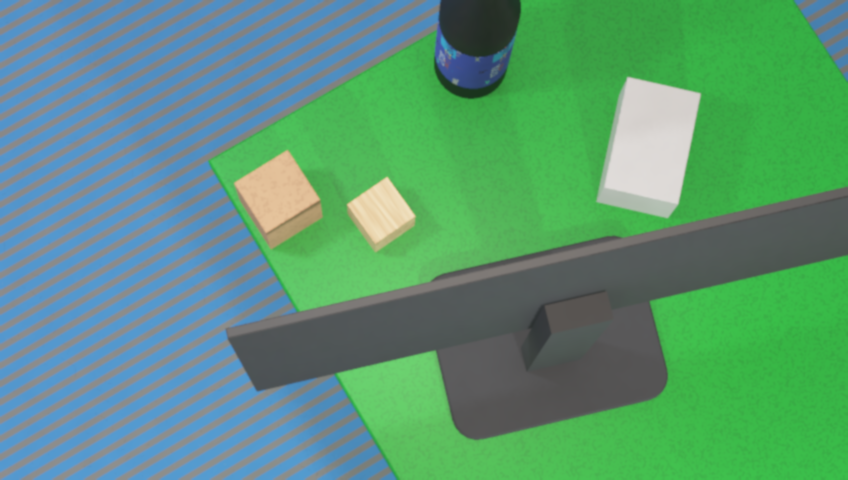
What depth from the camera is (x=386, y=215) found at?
186.4 cm

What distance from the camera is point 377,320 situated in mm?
1484

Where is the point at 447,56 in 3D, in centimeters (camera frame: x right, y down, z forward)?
(2.3, -17.8, 183.2)

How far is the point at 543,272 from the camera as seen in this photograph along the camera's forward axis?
144.2 centimetres

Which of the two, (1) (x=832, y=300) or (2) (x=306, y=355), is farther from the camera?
(1) (x=832, y=300)

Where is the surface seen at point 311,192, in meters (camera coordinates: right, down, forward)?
(-0.109, -0.046, 1.828)

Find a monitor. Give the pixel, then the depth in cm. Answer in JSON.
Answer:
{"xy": [555, 311], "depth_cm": 161.6}

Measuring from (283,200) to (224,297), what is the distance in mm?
706

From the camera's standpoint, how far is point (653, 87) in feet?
6.148

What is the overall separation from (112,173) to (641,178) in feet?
3.053

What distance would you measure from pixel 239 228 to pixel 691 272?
3.312 feet

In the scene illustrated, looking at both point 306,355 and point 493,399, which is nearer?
point 306,355

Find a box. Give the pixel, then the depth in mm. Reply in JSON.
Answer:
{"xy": [279, 199], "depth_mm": 1826}

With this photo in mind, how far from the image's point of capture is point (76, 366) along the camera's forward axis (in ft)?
8.166

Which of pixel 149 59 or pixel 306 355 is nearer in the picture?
pixel 306 355

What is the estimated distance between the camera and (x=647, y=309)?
1.892 metres

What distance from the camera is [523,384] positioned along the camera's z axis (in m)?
1.875

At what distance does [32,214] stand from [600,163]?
3.026 ft

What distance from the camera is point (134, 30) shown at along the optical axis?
2578 mm
